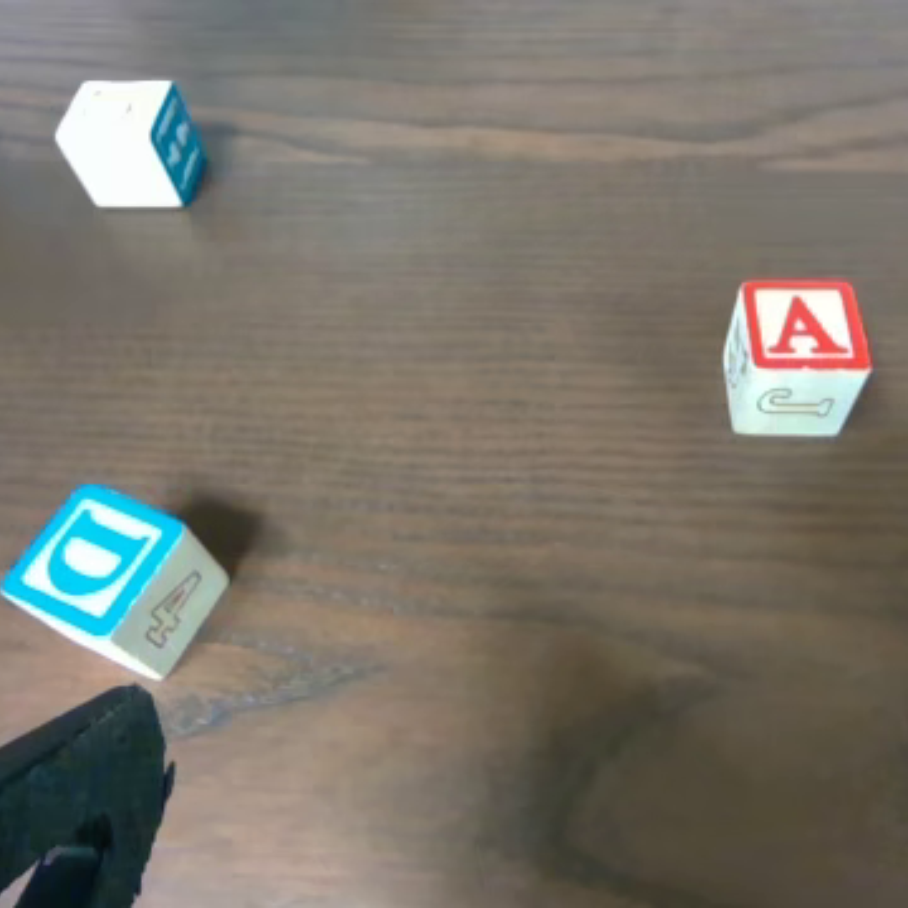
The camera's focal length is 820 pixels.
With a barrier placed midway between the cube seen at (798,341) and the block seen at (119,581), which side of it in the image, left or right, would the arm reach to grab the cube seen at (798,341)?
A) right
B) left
A
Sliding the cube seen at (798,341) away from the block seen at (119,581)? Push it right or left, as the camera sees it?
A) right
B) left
A
